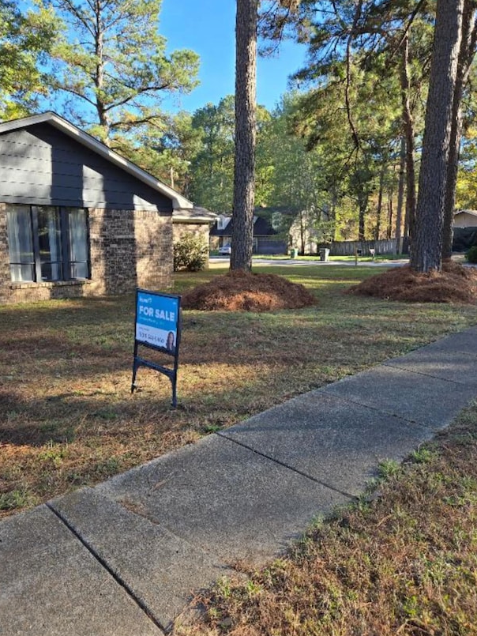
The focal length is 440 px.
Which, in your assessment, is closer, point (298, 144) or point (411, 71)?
point (411, 71)

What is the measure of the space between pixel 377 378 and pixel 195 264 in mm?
14776

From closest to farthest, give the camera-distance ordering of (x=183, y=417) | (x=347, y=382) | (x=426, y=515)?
(x=426, y=515) < (x=183, y=417) < (x=347, y=382)

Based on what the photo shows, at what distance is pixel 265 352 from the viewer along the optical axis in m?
5.58

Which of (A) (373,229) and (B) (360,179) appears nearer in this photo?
(B) (360,179)

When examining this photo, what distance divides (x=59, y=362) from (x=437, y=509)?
4318mm

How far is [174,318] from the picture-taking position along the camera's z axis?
145 inches

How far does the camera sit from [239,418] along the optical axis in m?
3.61

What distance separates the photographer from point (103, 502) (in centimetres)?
246

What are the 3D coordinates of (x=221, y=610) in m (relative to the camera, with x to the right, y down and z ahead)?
(-0.07, 1.15, 1.74)

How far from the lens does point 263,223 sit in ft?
156

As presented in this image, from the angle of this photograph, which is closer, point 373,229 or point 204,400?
point 204,400

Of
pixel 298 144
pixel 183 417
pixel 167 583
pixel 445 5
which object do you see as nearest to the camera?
pixel 167 583

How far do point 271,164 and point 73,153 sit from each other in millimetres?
38777

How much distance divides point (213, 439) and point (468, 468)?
169cm

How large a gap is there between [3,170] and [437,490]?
1015 cm

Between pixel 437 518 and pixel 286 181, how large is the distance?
37.2 meters

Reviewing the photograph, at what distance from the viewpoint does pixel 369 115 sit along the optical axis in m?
16.3

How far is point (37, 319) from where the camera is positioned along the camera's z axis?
7948 mm

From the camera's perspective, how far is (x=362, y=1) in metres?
13.1

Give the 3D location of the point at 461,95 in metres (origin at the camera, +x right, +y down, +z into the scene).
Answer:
(7.65, -7.62, 14.92)

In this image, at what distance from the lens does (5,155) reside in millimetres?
9368

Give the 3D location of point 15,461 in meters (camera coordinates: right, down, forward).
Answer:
(-1.48, 0.95, 2.90)
